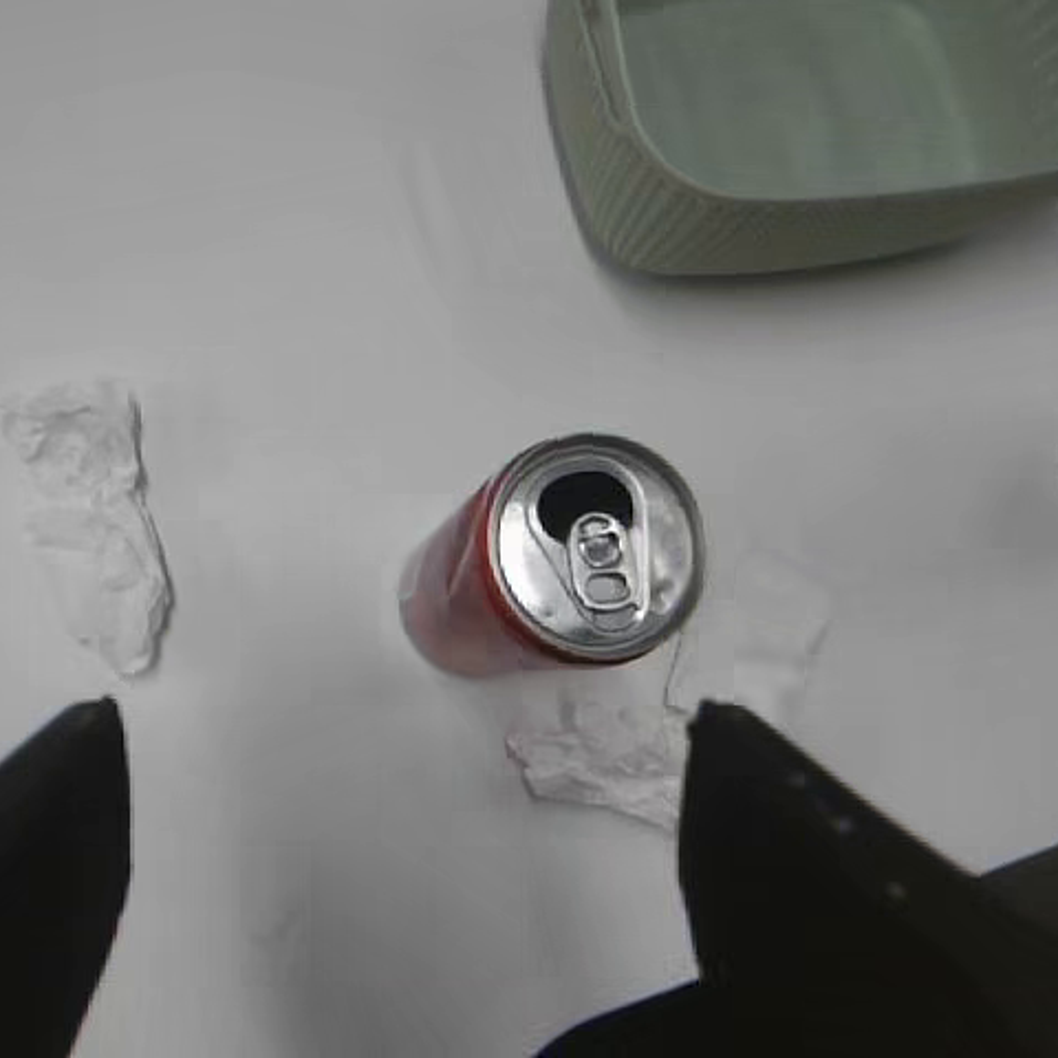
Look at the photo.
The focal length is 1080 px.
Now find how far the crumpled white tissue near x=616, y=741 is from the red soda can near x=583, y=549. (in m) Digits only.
0.125
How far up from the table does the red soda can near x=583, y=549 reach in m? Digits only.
0.141
